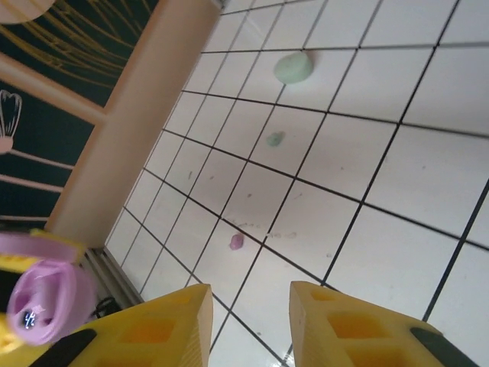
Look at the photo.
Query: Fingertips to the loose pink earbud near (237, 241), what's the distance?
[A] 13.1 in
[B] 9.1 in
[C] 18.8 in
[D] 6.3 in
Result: A
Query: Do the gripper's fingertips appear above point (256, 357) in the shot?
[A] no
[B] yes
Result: B
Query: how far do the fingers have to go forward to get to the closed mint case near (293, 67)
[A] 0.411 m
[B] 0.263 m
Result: A
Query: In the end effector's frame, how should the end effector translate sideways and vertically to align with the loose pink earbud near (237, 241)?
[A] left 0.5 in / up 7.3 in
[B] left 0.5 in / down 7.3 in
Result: B
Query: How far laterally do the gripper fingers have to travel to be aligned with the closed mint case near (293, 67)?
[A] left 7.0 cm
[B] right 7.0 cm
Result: B
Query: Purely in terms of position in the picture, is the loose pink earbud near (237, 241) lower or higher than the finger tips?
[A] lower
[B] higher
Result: B
